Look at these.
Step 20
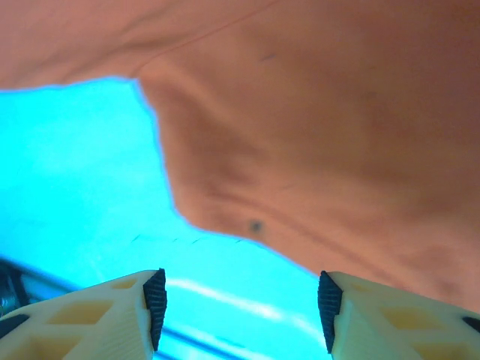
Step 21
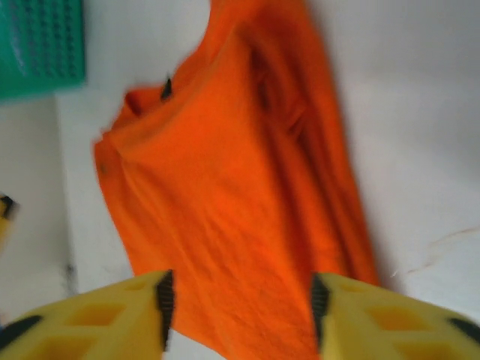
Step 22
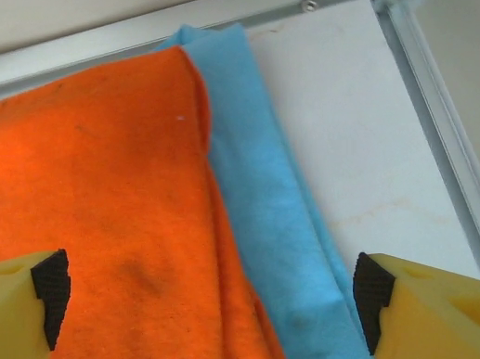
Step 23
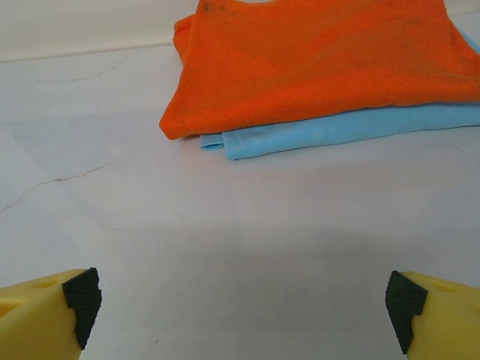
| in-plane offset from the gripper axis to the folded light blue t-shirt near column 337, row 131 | Right: 71 millimetres and up: 6 millimetres. |
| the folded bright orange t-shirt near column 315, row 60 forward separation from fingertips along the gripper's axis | 174 millimetres. |
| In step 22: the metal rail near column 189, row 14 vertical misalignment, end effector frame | Up: 40 millimetres. |
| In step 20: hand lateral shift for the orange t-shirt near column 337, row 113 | Right: 37 millimetres. |
